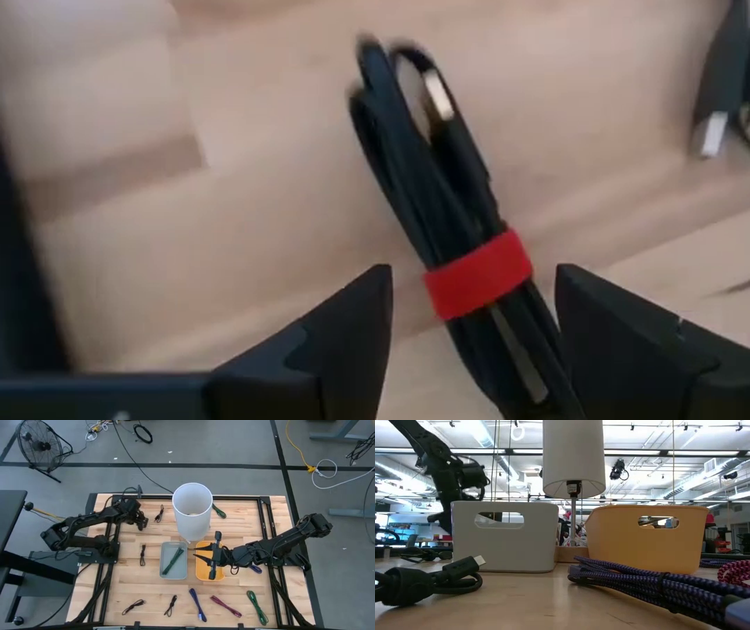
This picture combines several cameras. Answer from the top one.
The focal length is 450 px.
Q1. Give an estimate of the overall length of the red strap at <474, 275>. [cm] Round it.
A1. 3

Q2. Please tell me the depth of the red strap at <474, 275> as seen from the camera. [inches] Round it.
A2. 5

